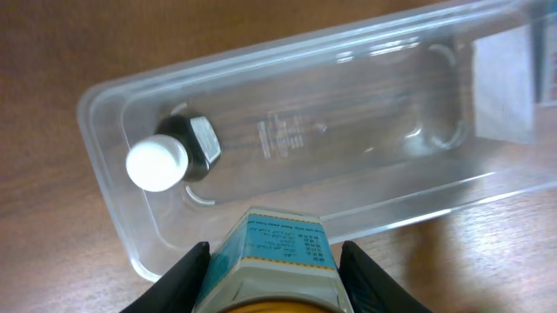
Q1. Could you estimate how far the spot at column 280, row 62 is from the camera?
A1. About 26 cm from the camera.

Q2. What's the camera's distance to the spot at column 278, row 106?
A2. I'd estimate 27 cm.

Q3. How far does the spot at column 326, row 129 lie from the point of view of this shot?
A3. 28 cm or so.

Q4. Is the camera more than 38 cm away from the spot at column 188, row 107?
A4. No

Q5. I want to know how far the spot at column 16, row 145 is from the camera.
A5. 26 cm.

